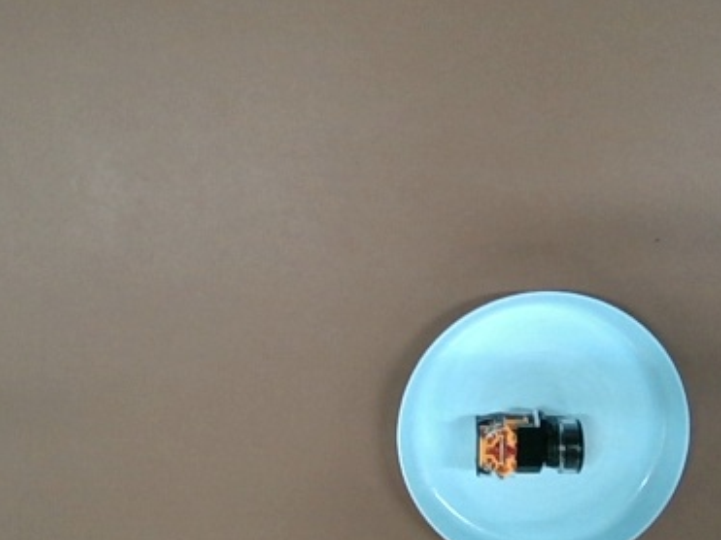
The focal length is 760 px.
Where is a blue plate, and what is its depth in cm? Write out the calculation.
Pixel: (550, 350)
Endpoints: (441, 534), (645, 329)
Span in the image = sqrt((645 - 441)^2 + (534 - 329)^2) = 289 px
Physical span: about 18.6 cm
Depth = focal length * physical span / span in the image = 760 * 18.6 / 289 = 48.9 cm
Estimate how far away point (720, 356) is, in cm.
48.9
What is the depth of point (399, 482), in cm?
50.3
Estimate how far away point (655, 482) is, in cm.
49.0
